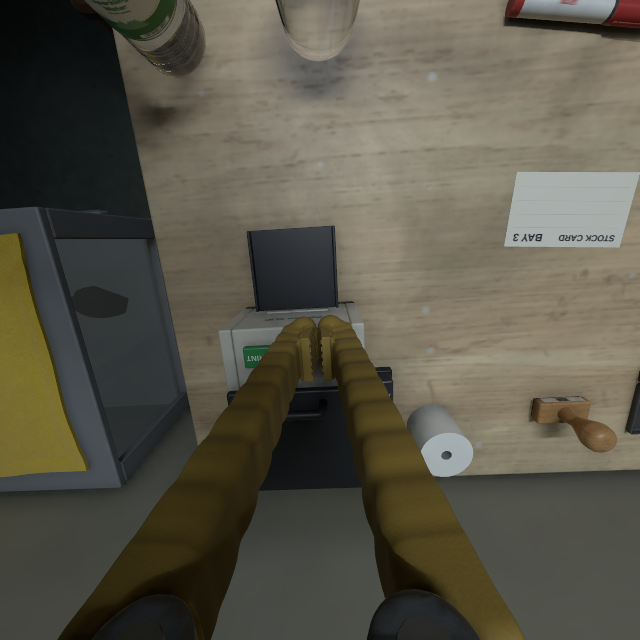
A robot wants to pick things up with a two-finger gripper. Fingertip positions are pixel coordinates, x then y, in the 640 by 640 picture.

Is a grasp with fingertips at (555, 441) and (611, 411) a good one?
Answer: Yes

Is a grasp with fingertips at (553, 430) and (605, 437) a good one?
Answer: Yes

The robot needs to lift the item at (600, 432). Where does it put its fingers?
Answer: [[552, 426], [612, 427]]

